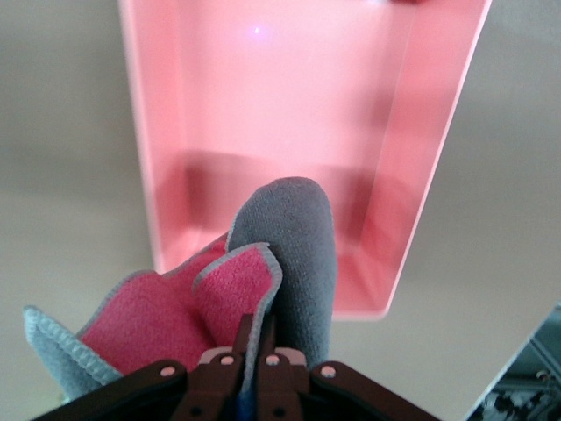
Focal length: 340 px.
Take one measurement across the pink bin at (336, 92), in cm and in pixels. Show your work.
Physical size ≈ 25.1 cm
Opposite edges: (140, 159), (437, 159)
Size in pixels = 437 − 140 = 297 px
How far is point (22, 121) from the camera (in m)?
0.345
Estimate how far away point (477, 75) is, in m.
0.353
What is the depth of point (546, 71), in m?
0.355
